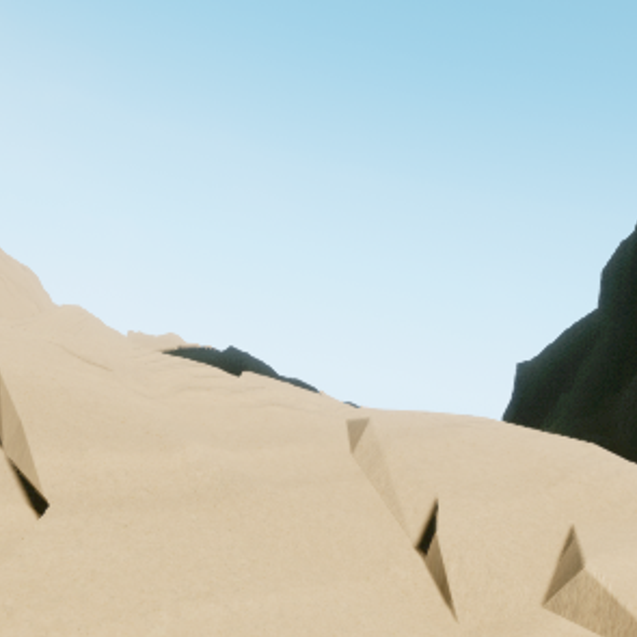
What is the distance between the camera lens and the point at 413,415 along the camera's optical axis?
4.32 meters

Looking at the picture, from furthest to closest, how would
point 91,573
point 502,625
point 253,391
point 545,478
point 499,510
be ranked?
point 253,391 → point 545,478 → point 499,510 → point 502,625 → point 91,573

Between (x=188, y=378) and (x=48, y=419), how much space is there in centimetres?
124

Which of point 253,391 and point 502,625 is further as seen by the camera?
point 253,391

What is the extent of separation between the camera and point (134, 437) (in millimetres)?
3616

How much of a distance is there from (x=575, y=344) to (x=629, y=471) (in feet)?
60.8

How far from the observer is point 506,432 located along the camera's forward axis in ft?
14.2

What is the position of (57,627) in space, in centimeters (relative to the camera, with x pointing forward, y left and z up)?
(232, 90, -107)

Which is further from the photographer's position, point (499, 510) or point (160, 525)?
point (499, 510)

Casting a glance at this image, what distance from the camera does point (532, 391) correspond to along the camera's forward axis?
23204 mm

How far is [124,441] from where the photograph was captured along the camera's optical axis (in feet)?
11.6

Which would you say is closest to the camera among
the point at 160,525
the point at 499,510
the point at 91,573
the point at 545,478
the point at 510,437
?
the point at 91,573

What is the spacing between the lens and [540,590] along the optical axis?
9.61 feet

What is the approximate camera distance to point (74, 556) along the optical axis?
269 centimetres

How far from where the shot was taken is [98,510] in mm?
3024

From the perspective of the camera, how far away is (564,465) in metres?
3.83

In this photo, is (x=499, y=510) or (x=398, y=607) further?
(x=499, y=510)

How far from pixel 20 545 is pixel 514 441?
2806 millimetres

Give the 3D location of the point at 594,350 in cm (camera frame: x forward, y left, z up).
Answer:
(1861, -750, -96)

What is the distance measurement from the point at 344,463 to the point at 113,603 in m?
1.71

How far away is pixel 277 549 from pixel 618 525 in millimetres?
1668

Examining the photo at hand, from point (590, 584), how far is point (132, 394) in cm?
267

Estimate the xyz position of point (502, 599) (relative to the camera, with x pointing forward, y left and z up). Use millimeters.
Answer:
(2884, -790, -1216)
